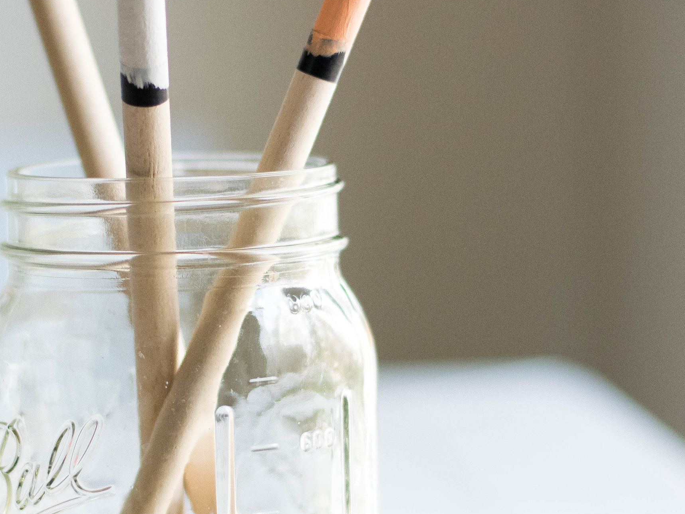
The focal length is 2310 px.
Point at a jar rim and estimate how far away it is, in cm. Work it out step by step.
Location: (182, 187)
Endpoints: (8, 190), (335, 175)
Size in pixels = √((335 − 8)² + (190 − 175)²) = 327 px
Actual size ≈ 8.2 cm
Depth = focal length × actual size / size in pixels = 2310 × 8.2 / 327 = 57.9 cm
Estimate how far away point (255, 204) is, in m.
0.56
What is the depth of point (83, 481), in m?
0.57
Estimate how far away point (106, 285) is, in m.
0.58
